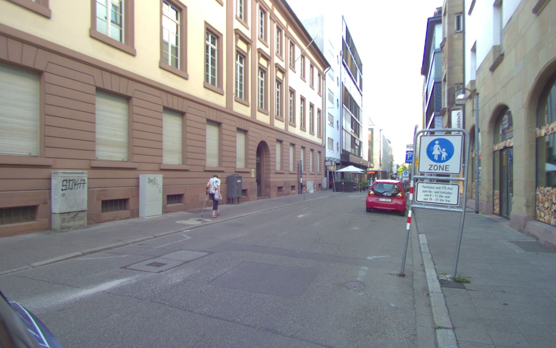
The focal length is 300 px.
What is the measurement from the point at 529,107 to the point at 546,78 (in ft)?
2.74

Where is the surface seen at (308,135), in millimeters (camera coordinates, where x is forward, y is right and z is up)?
(28617, 2932, 3501)

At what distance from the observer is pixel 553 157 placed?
7.36 m

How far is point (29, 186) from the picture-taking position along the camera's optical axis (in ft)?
24.1

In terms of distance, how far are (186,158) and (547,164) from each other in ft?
38.3

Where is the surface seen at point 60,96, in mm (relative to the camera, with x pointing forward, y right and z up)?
(7998, -5791, 2014)

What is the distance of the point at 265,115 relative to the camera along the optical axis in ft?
65.4

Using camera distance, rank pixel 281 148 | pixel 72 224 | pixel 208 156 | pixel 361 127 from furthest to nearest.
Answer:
1. pixel 361 127
2. pixel 281 148
3. pixel 208 156
4. pixel 72 224

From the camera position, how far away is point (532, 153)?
7.50 meters

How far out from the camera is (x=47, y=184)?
7704 mm

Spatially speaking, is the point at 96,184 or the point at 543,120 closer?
the point at 543,120

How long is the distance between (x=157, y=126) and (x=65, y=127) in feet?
10.8

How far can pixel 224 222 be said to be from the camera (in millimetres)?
10335

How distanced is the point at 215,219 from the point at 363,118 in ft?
185

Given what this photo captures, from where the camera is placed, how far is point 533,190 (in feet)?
24.5

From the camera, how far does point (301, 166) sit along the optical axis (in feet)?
83.5

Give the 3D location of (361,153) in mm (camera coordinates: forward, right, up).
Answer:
(60087, 16578, 3901)

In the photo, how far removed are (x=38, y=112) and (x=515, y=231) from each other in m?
12.5

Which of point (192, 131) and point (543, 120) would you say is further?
point (192, 131)

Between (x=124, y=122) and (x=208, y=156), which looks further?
(x=208, y=156)

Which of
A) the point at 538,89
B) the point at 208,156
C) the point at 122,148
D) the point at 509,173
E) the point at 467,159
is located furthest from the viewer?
the point at 208,156

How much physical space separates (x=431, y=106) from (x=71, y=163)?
3581cm

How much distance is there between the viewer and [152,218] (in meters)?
10.3
